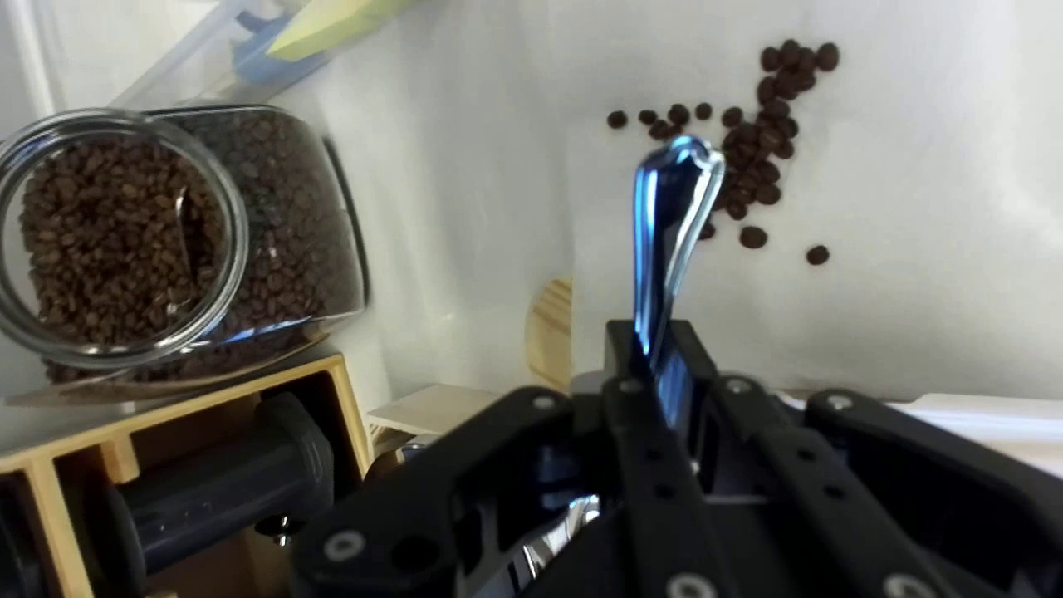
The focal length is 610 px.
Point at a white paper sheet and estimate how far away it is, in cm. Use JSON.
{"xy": [920, 183], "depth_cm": 22.9}
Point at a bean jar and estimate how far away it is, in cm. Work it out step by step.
Pixel: (183, 268)
Endpoints: (178, 109), (184, 388)
Apparent size = √((184 − 178)² + (388 − 109)²) = 279 px
Actual size ≈ 15.6 cm
Distance from the camera = focal length × actual size / apparent size = 610 × 15.6 / 279 = 34.1 cm
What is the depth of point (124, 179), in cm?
35.0
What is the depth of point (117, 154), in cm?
34.6
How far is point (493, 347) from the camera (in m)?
0.37
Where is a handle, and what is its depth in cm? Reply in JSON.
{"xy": [681, 171], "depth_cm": 13.6}
